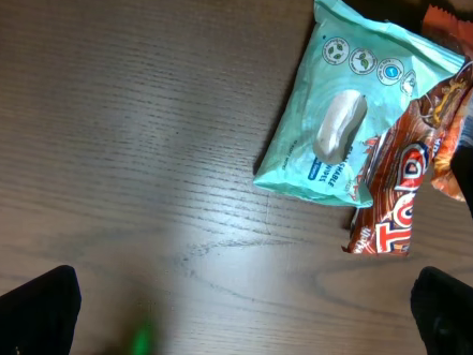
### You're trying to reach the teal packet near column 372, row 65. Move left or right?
Right!

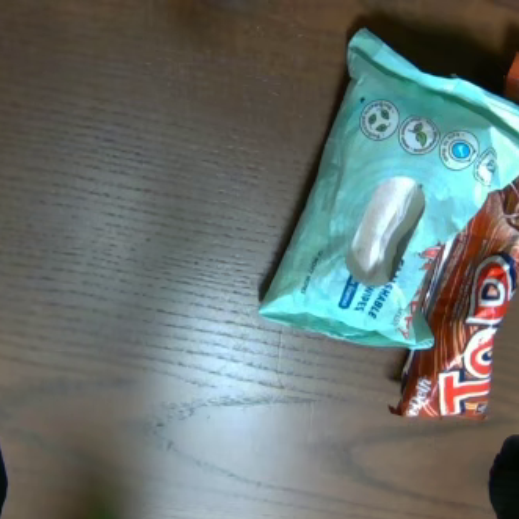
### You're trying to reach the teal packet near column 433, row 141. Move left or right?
Right!

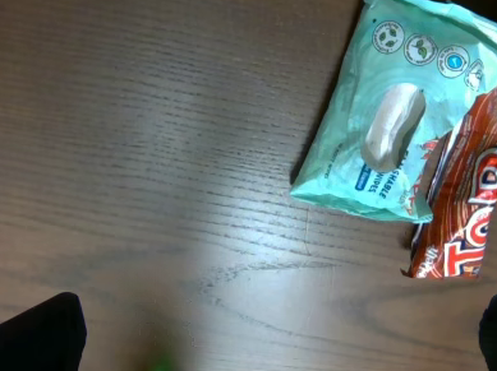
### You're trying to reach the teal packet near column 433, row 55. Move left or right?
Right!

